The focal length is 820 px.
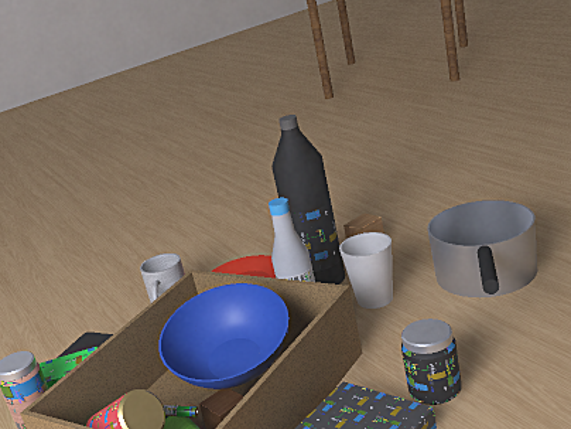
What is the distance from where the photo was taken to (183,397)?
1.24 m

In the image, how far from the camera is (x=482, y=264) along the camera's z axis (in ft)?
3.99

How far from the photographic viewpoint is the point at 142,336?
1.26m

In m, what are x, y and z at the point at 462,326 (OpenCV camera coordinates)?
(0.272, 0.172, 1.274)

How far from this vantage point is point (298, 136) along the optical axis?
1.38 m

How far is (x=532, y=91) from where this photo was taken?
2.23 metres

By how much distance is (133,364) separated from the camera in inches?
49.21

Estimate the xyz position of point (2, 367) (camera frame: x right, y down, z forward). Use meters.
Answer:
(-0.408, 0.219, 1.147)

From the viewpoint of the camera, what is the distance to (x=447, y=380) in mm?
1094

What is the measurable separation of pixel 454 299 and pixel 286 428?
16.18 inches

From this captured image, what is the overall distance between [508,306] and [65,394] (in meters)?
0.69

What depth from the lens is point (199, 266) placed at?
5.447 feet

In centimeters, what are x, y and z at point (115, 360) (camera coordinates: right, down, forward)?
(-25.7, 22.0, 121.5)

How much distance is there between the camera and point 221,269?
159.2 cm
